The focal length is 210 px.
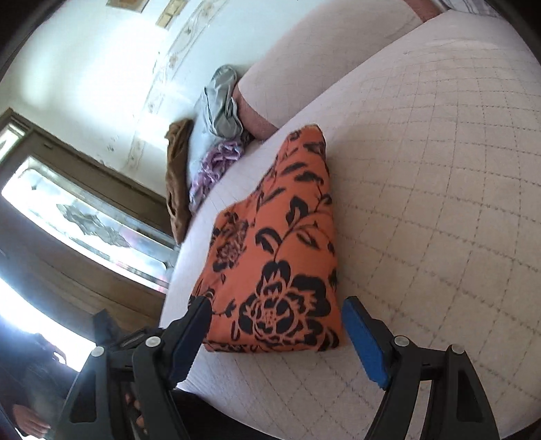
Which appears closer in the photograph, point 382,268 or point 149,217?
point 382,268

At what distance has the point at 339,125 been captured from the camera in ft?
1.09

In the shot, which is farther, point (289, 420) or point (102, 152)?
point (102, 152)

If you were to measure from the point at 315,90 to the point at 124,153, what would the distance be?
129.3cm

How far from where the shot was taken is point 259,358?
0.684 ft

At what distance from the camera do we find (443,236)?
0.395 ft

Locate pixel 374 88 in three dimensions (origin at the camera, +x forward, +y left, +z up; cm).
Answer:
(30.3, -18.7, 24.8)

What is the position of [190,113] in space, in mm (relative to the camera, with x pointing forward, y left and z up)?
(943, 405, 551)

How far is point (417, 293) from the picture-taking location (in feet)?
0.39

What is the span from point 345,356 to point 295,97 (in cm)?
66.5

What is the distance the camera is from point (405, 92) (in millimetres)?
227

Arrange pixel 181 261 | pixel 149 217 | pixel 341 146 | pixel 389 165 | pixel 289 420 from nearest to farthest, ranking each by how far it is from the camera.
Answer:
pixel 289 420 < pixel 389 165 < pixel 341 146 < pixel 181 261 < pixel 149 217

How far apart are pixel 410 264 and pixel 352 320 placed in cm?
8.1

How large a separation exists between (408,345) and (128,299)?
1258 millimetres

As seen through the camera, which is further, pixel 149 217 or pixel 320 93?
pixel 149 217

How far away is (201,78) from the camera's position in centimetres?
81.5

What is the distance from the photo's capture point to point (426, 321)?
0.336 ft

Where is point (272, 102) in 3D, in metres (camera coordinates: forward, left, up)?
(0.617, -0.006, 0.384)

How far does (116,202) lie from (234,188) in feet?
3.30

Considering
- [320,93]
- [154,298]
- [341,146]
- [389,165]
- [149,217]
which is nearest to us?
[389,165]

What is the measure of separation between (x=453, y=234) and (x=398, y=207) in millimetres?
62

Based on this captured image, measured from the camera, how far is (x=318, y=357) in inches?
6.12

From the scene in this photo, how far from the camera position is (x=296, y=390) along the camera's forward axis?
149 mm
